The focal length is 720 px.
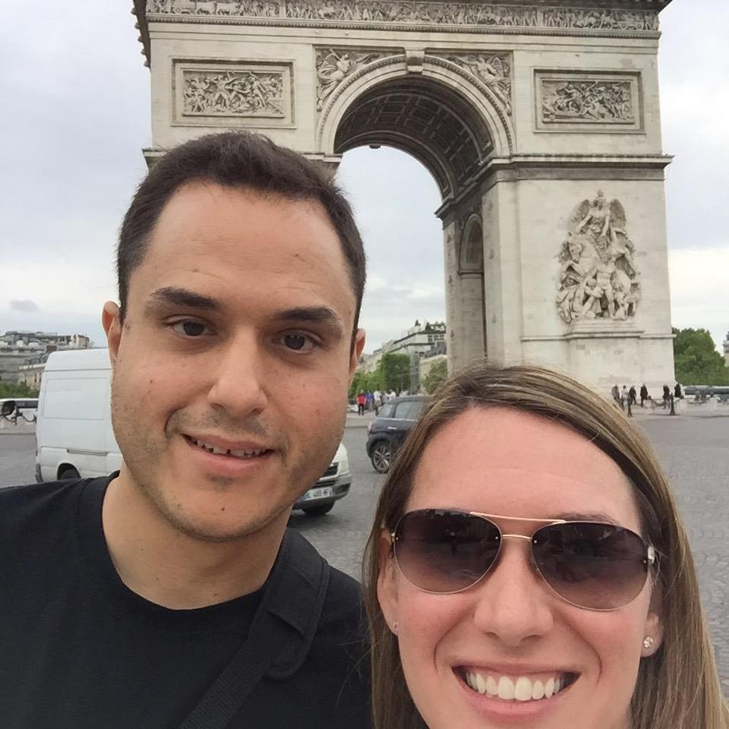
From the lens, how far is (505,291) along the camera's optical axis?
16.5 m

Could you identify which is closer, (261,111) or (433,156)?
(261,111)

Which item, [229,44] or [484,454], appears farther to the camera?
[229,44]

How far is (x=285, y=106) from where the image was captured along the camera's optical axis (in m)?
15.9

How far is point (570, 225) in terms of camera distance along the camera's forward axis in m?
16.6

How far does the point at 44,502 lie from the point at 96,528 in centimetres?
13

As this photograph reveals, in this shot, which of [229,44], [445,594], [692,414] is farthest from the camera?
[692,414]

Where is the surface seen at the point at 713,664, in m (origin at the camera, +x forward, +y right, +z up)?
(1.07, 0.52, -0.44)

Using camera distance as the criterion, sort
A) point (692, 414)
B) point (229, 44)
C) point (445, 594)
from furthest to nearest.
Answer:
point (692, 414) > point (229, 44) > point (445, 594)

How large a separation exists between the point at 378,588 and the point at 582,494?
1.28 ft

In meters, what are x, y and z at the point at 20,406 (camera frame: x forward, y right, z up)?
(30.86, -14.76, -1.81)

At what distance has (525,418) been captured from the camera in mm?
1071

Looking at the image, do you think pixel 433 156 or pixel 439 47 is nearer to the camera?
pixel 439 47

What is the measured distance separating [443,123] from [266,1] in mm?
5438

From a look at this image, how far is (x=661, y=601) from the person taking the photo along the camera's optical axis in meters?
1.08

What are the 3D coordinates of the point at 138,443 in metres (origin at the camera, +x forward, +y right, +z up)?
(1.14, -0.36, -0.13)

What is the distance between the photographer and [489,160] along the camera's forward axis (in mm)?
16828

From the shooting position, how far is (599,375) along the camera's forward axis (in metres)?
16.0

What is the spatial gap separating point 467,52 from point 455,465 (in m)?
17.2

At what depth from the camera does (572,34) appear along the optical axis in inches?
654

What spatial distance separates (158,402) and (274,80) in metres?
16.2

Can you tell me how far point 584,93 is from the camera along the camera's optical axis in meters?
16.7

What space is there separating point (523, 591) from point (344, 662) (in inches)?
14.9
